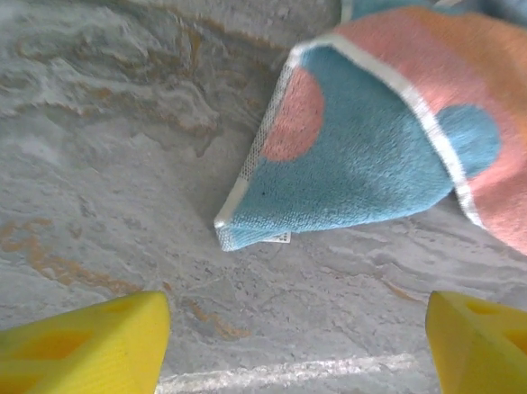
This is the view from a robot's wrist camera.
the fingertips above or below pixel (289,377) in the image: above
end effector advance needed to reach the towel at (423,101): 0.080 m
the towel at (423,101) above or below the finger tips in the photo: above
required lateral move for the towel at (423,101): right
